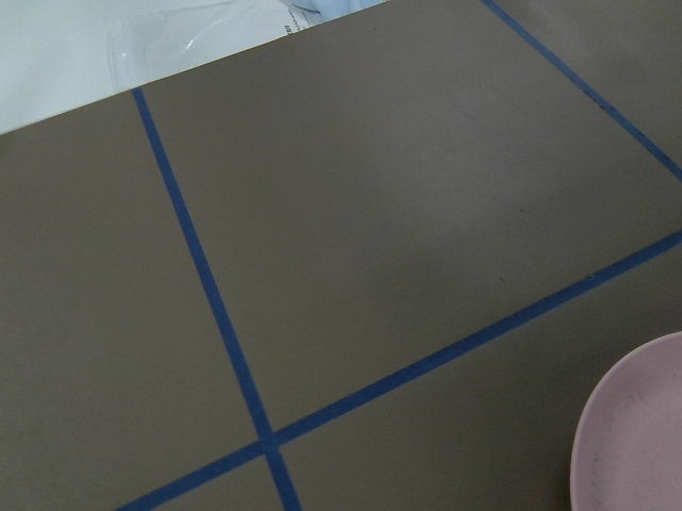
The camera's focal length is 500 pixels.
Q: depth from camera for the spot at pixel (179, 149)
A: 464 mm
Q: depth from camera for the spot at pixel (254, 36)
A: 697 mm
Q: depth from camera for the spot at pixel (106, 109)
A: 496 mm
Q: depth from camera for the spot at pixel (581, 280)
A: 379 mm
